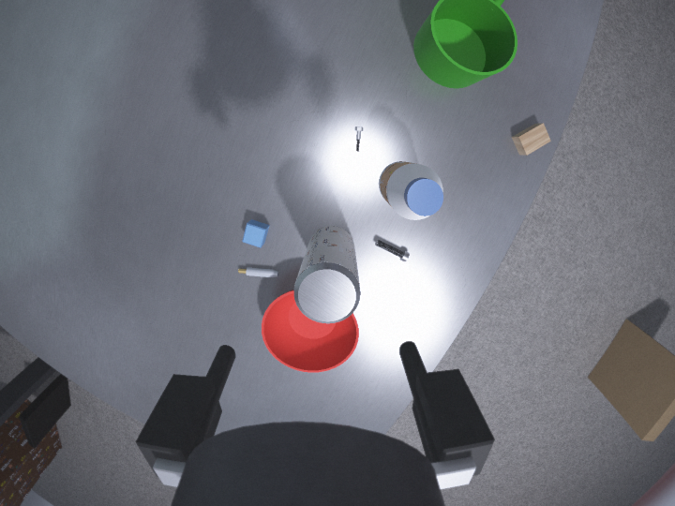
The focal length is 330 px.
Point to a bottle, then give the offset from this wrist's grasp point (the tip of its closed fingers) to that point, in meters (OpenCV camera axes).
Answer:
(412, 189), offset (0.069, -0.102, 0.081)

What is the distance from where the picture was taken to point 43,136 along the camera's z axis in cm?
33.5

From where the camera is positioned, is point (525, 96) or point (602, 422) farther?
point (602, 422)

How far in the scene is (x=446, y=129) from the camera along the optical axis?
34.0cm

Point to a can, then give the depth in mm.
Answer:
(328, 277), 251 mm

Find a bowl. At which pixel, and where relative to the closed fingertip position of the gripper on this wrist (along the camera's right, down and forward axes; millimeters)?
(307,337), offset (-28, 56, 245)

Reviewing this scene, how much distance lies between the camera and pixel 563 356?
3.896 ft

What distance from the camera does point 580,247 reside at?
103.7 cm

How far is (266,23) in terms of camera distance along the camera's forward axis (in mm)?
305

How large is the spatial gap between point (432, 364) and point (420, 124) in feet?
1.030

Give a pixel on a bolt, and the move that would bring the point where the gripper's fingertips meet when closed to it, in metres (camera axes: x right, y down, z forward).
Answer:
(393,250), offset (0.075, -0.056, 0.204)

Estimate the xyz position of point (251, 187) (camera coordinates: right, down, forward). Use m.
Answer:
(-0.097, -0.074, 0.363)

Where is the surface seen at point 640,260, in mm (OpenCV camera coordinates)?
(1362, 36, 1050)

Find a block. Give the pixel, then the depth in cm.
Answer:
(255,233), 35.6 cm

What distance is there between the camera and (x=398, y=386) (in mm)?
444

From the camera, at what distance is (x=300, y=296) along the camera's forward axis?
25.6 cm

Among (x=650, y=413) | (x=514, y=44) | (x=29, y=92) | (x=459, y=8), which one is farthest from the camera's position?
(x=650, y=413)

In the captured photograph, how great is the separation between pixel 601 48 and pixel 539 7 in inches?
39.93

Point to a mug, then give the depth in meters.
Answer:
(465, 41), 0.304 meters

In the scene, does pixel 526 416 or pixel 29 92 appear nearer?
pixel 29 92

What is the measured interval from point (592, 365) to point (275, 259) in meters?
1.644

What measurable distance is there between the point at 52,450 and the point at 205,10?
266.7 centimetres

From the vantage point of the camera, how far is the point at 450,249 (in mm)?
382
